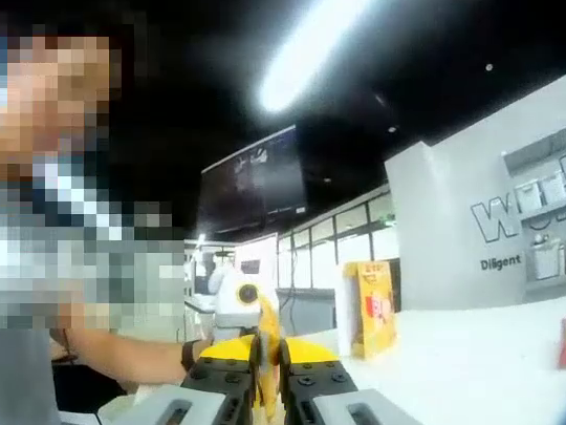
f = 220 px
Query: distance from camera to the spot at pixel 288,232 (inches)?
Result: 216.7
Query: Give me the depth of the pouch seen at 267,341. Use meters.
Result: 0.097
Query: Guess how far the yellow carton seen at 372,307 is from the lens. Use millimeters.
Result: 480
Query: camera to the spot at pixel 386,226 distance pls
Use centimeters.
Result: 334.6
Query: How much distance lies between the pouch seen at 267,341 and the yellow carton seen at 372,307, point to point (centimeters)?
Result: 47.9
